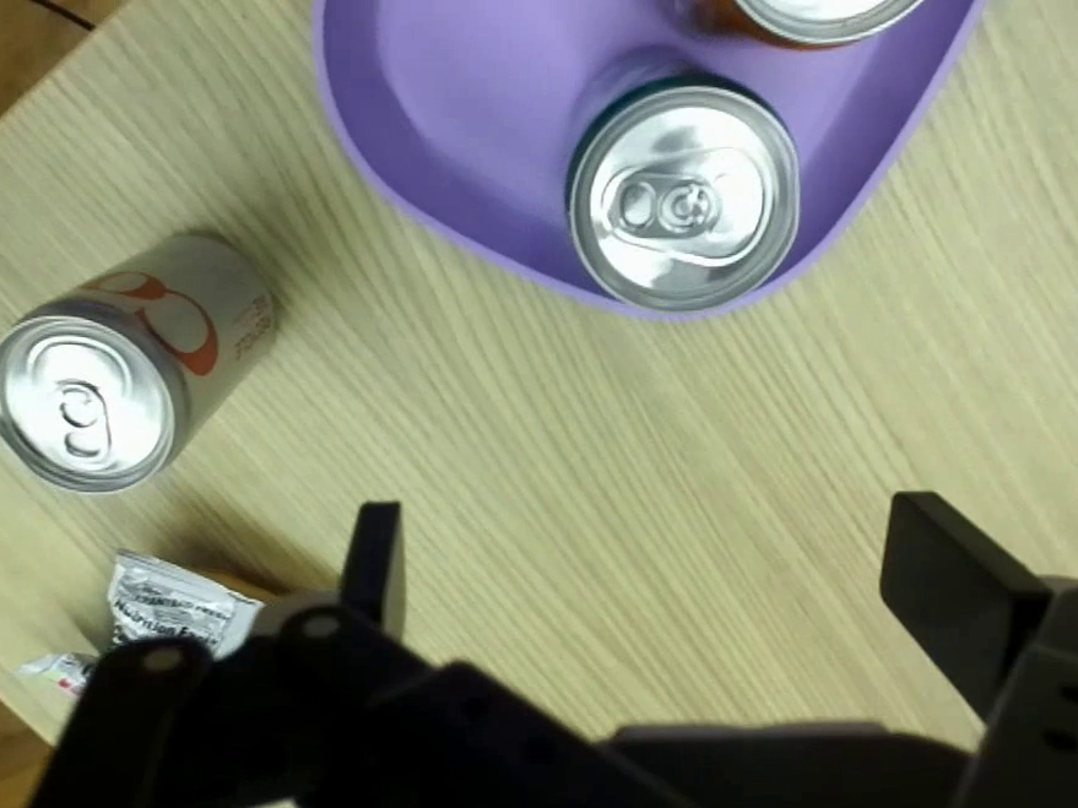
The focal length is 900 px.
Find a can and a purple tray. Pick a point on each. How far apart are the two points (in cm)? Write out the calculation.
Can: at (117, 365), depth ≈ 24.2 cm
Purple tray: at (454, 75), depth ≈ 30.2 cm
Gap in the image plane ≈ 13.6 cm
Depth gap = 30.2 − 24.2 = 6.0 cm
Straight-line distance = √(gap in the image plane² + depth gap²) = √(13.6² + 6.0²) = 14.9 cm
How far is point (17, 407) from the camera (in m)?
0.25
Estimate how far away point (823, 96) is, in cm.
29.7
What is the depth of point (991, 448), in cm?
34.0
